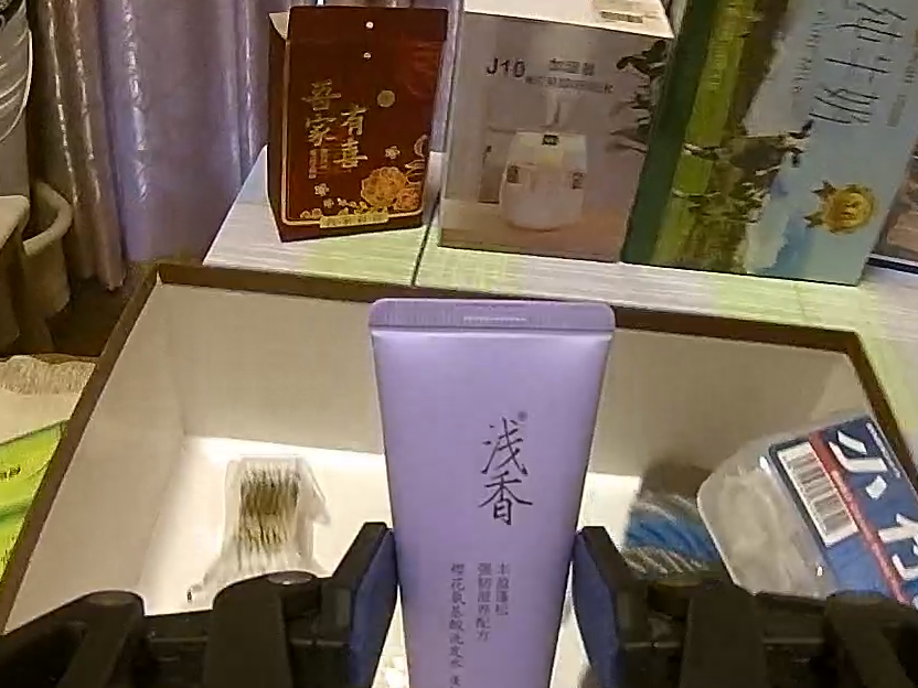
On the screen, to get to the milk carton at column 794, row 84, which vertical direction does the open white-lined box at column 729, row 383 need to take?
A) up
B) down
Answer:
A
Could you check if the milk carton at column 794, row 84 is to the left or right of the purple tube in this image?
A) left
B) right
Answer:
B
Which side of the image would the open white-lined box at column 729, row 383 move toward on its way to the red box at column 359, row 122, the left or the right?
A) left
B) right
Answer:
A
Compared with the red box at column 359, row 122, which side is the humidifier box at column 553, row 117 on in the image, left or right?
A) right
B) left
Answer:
A
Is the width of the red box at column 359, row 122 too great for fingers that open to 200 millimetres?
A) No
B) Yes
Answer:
A
